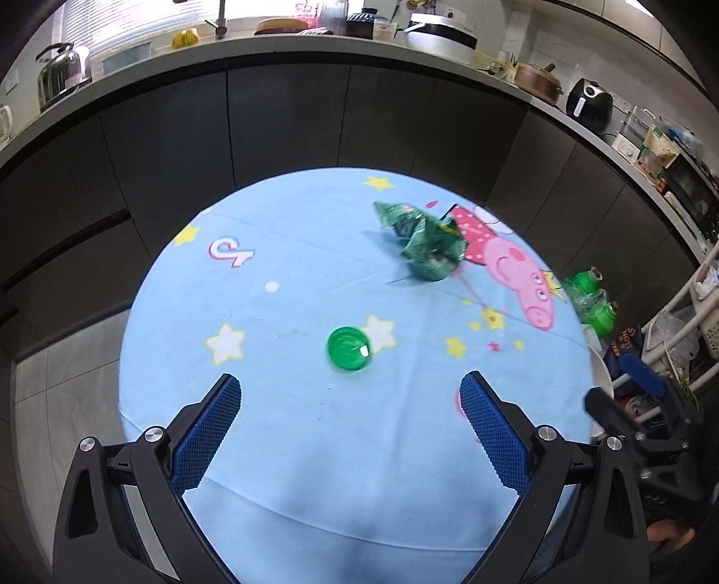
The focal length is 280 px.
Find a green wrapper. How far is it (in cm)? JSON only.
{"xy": [435, 246], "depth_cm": 30.8}
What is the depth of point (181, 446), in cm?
6.2
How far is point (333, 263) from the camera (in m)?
0.294
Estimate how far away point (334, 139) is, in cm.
74.6
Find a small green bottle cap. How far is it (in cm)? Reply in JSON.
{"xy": [348, 345], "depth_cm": 23.4}
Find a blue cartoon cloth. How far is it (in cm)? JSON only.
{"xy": [338, 475], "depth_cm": 17.3}
